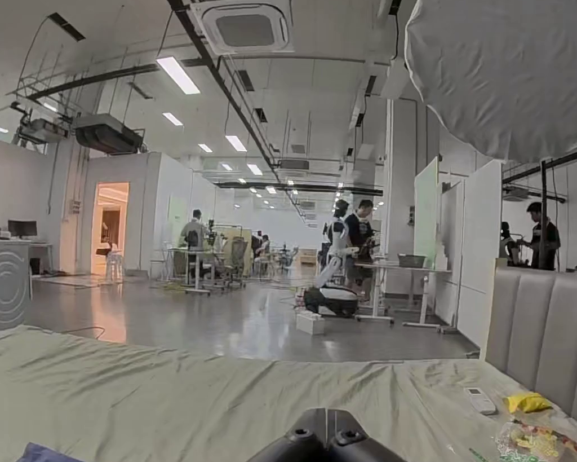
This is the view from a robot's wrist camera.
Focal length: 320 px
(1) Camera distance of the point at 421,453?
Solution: 45.6 cm
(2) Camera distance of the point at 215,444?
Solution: 49.9 cm
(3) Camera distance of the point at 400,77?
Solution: 417.2 cm
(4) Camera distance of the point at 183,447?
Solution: 48.0 cm
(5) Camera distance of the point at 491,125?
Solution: 102.3 cm
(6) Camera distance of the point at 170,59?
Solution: 399.9 cm
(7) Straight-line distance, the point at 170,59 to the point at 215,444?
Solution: 475.9 cm
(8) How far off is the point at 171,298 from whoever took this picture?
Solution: 498.7 cm
